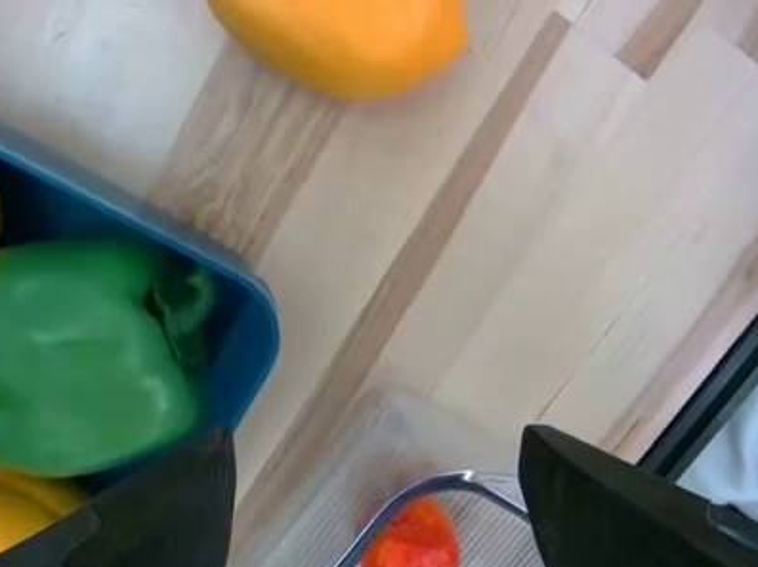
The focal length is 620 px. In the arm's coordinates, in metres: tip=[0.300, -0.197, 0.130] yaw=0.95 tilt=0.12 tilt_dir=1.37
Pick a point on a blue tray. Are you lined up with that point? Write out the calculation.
Blue tray: pixel (249, 354)
Going straight down, the gripper lands at: (310, 295)
Offset right in the image ≈ -0.023 m
Offset up in the image ≈ -0.006 m
Image right, in the arm's axes = (cos(yaw), sin(yaw)) = (cos(0.95), sin(0.95)) = (0.582, 0.813)
Image up, in the arm's axes = (-sin(yaw), cos(yaw)) = (-0.813, 0.582)
Move = offset right · image right + offset up · image up = -0.023 · (0.582, 0.813) + (-0.006) · (-0.813, 0.582) = (-0.009, -0.022) m
New position = tip + move = (0.300, -0.197) + (-0.009, -0.022) = (0.291, -0.219) m
Length of the move = √((-0.009)² + (-0.022)²) = 0.024 m
Lined up (within 0.02 m)? 0.024 ≥ 0.02, so no
